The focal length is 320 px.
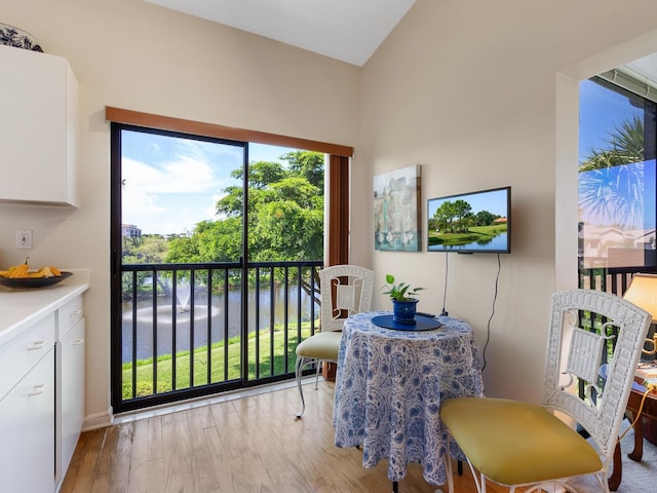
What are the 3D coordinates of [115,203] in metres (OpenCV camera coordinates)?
(-1.52, -0.30, 2.31)

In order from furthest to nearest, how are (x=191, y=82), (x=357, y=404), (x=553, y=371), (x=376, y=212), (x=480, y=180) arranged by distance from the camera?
(x=376, y=212), (x=191, y=82), (x=480, y=180), (x=357, y=404), (x=553, y=371)

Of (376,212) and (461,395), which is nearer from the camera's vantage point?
(461,395)

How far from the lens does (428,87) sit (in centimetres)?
248

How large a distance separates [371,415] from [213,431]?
1.19 metres

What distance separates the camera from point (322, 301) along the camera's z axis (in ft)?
8.79

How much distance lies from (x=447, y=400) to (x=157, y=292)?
7.39 feet

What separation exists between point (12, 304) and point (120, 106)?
1.51 meters

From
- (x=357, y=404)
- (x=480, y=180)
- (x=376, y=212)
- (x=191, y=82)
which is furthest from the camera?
(x=376, y=212)

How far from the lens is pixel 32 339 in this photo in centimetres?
120

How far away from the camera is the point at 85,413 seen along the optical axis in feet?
7.04

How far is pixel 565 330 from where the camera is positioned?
1698mm

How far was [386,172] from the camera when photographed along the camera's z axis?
2951mm

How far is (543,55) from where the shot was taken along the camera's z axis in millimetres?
1749

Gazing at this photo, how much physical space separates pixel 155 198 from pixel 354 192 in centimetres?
175

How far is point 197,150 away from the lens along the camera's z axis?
8.65 feet

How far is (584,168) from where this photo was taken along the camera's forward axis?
235cm

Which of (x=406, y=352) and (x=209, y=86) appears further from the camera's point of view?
(x=209, y=86)

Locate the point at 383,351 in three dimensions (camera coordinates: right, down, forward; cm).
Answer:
(26, 51, 156)

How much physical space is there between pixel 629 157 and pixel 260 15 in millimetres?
3036

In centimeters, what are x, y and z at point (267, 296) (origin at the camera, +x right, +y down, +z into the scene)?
(-60, 49, 317)

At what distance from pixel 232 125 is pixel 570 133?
229cm
